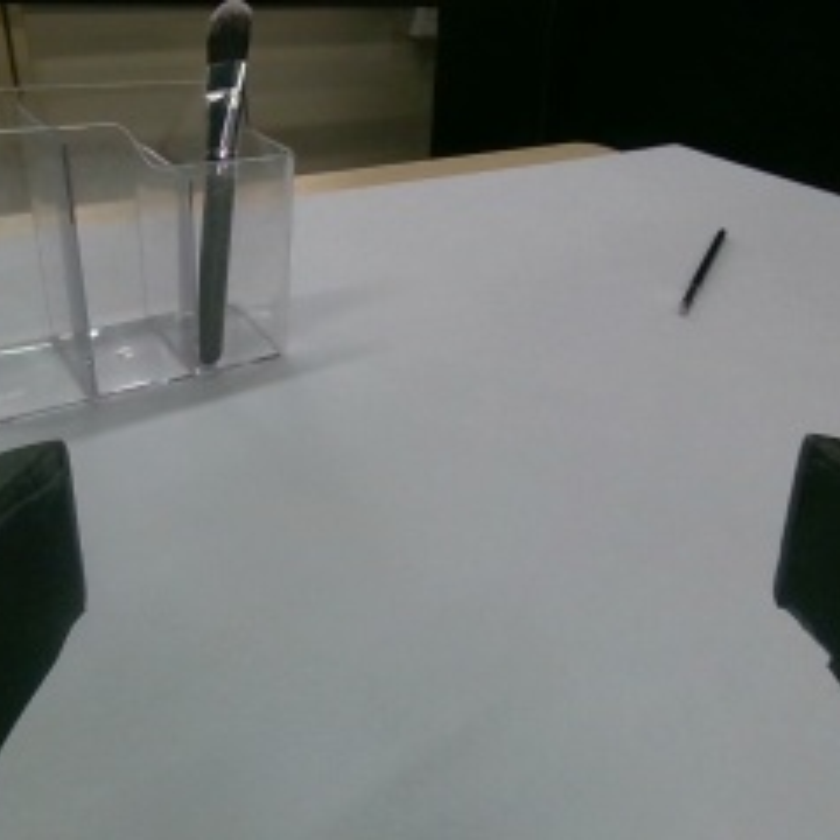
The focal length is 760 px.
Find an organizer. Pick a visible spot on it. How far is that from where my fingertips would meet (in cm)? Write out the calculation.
Where the fingertips would meet: pixel (424, 463), depth ≈ 11.2 cm
Organizer: pixel (57, 173), depth ≈ 23.3 cm
Forward = object depth − fingertip depth = 23.3 − 11.2 = 12.1 cm
Right of the fingertips ≈ -10.1 cm
Down from the fingertips ≈ -8.2 cm
Total distance = √(forward² + right² + down²) = √(12.1² + (-10.1)² + (-8.2)²) = 17.8 cm
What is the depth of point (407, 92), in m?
1.865
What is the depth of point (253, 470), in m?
0.257
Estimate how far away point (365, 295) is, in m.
0.380
